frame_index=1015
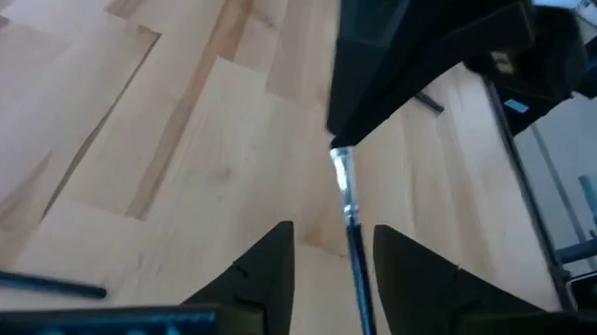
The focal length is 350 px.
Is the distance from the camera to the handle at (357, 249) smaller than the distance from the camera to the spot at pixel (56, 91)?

Yes

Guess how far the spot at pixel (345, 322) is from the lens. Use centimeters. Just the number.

18.8

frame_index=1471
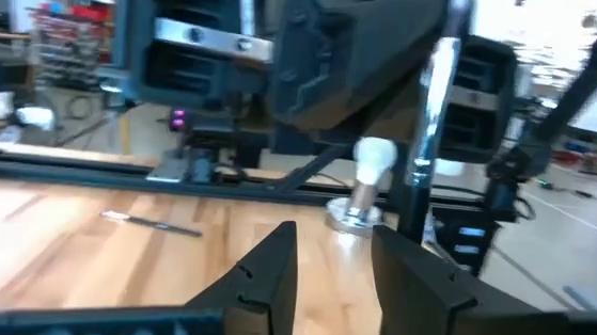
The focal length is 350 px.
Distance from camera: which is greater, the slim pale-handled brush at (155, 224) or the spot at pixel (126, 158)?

spot at pixel (126, 158)

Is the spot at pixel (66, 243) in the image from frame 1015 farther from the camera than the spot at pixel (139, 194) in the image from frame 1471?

No

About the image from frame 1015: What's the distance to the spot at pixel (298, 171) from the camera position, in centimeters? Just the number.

23.9

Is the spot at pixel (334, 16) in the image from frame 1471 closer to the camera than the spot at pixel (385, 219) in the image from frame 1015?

Yes

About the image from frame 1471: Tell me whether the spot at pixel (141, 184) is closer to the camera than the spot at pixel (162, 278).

No

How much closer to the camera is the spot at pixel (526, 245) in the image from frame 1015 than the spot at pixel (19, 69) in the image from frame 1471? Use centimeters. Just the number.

272.8

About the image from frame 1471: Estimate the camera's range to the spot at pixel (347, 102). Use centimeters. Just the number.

12.4

